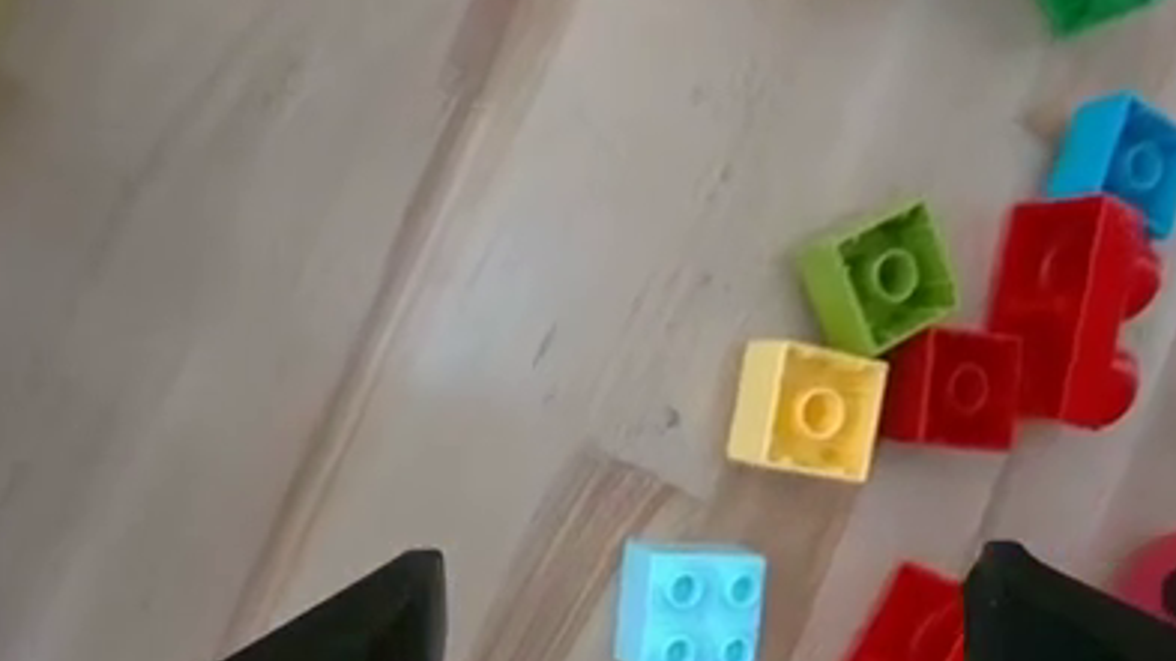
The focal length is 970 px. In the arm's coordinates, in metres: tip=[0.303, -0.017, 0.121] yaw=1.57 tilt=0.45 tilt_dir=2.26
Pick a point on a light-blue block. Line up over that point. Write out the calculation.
Light-blue block: pixel (686, 584)
Spot straight below the gripper: (459, 459)
Gap right in the picture ≈ 0.052 m
Gap up in the picture ≈ -0.031 m
Picture right, in the arm's axes = (cos(yaw), sin(yaw)) = (cos(1.57), sin(1.57)) = (0.001, 1.000)
Picture up, in the arm's axes = (-sin(yaw), cos(yaw)) = (-1.000, 0.001)
Move = gap right × picture right + gap up × picture up = 0.052 × (0.001, 1.000) + (-0.031) × (-1.000, 0.001) = (0.031, 0.052) m
Goal = tip + move = (0.303, -0.017) + (0.031, 0.052) = (0.334, 0.035) m
Length of the move = √(0.031² + 0.052²) = 0.061 m
Lined up to begin with (within 0.02 m)? 0.061 ≥ 0.02, so no
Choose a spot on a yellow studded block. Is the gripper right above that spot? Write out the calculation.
Yellow studded block: pixel (806, 387)
Spot straight below the gripper: (459, 459)
Gap right in the picture ≈ 0.086 m
Gap up in the picture ≈ 0.017 m
Picture right, in the arm's axes = (cos(yaw), sin(yaw)) = (cos(1.57), sin(1.57)) = (0.001, 1.000)
Picture up, in the arm's axes = (-sin(yaw), cos(yaw)) = (-1.000, 0.001)
Move = gap right × picture right + gap up × picture up = 0.086 × (0.001, 1.000) + 0.017 × (-1.000, 0.001) = (-0.017, 0.086) m
Goal = tip + move = (0.303, -0.017) + (-0.017, 0.086) = (0.286, 0.069) m
Length of the move = √((-0.017)² + 0.086²) = 0.088 m
Lined up (within 0.02 m)? 0.088 ≥ 0.02, so no
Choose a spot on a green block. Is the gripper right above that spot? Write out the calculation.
Green block: pixel (875, 267)
Spot straight below the gripper: (459, 459)
Gap right in the picture ≈ 0.103 m
Gap up in the picture ≈ 0.048 m
Picture right, in the arm's axes = (cos(yaw), sin(yaw)) = (cos(1.57), sin(1.57)) = (0.001, 1.000)
Picture up, in the arm's axes = (-sin(yaw), cos(yaw)) = (-1.000, 0.001)
Move = gap right × picture right + gap up × picture up = 0.103 × (0.001, 1.000) + 0.048 × (-1.000, 0.001) = (-0.048, 0.103) m
Goal = tip + move = (0.303, -0.017) + (-0.048, 0.103) = (0.255, 0.086) m
Length of the move = √((-0.048)² + 0.103²) = 0.114 m
Lined up (within 0.02 m)? 0.114 ≥ 0.02, so no
